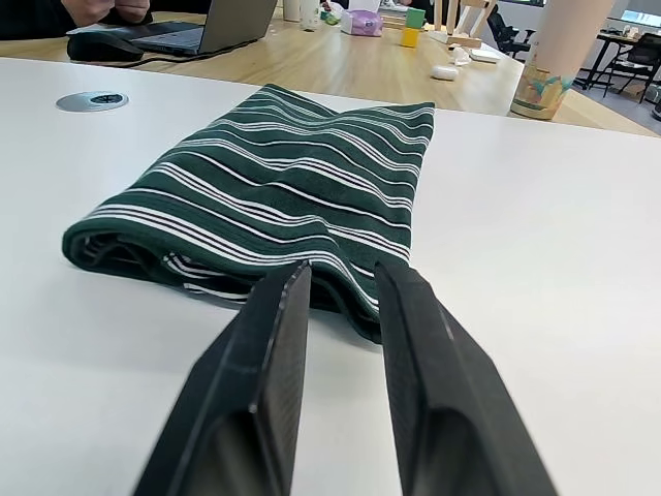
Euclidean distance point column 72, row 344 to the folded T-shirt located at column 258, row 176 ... 12.3 centimeters
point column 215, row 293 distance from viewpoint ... 14.5 centimeters
